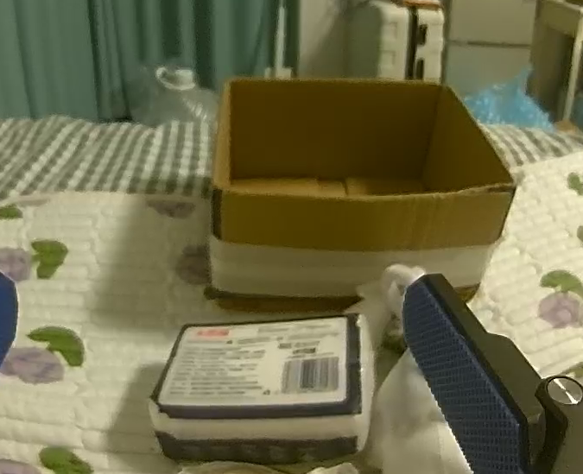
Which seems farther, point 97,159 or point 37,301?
point 97,159

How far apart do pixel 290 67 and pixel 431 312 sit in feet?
7.45

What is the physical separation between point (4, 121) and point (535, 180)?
27.10 inches

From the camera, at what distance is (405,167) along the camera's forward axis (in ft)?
1.81

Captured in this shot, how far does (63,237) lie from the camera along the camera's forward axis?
430mm

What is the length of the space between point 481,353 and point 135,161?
1.700ft

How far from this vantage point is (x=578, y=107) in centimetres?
204.7

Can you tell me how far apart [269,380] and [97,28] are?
2130 mm

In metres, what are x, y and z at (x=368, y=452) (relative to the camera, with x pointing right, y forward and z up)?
(0.048, 0.292, -0.126)

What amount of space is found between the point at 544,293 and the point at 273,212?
25.6 cm

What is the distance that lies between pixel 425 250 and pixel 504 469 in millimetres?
310

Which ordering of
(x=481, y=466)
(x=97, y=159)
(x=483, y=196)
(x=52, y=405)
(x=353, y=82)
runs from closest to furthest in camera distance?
(x=481, y=466) < (x=52, y=405) < (x=483, y=196) < (x=353, y=82) < (x=97, y=159)

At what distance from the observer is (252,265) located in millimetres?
375

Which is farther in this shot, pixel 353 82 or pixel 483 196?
pixel 353 82

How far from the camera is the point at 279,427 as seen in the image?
268 mm

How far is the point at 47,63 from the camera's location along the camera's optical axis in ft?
5.27

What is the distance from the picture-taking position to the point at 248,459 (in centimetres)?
28.5

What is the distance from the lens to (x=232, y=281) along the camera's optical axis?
0.39 meters

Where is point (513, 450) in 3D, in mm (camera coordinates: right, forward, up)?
(35, 74, -34)

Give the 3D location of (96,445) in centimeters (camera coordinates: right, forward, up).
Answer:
(-11.1, 29.1, -13.1)

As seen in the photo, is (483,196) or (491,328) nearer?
(483,196)

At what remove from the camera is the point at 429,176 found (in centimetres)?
54.1

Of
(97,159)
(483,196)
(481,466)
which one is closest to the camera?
(481,466)
